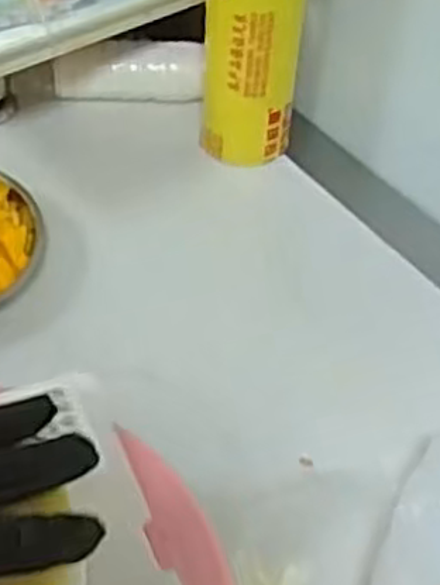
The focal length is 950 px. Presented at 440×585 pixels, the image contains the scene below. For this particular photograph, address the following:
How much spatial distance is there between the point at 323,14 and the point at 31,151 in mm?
321

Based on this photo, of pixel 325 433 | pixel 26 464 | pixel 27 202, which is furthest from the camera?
pixel 27 202

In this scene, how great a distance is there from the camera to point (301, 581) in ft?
1.897

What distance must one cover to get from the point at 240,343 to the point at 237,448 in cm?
8.8

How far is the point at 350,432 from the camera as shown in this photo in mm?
711

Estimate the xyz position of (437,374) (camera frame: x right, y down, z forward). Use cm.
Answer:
(16.4, 6.0, 73.3)

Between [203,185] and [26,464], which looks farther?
[203,185]

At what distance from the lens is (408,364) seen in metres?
0.740

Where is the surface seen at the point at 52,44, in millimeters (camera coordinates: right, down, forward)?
(-142, -210, 785)

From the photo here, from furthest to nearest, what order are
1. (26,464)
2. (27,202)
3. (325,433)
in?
(27,202) > (325,433) > (26,464)

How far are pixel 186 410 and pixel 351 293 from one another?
6.62 inches

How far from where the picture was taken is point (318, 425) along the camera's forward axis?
2.356ft

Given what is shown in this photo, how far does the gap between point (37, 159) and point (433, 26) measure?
0.410 m

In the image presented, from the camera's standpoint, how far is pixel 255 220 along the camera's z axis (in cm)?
81.8

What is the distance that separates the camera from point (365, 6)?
2.845ft

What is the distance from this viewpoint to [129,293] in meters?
0.777

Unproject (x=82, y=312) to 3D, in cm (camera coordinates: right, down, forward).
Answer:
(-11.1, 1.5, 76.6)

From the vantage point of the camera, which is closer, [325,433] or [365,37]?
[325,433]

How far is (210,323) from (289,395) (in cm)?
8.6

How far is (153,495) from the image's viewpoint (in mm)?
514

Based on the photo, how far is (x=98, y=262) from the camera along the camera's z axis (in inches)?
31.15

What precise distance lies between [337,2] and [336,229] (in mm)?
223
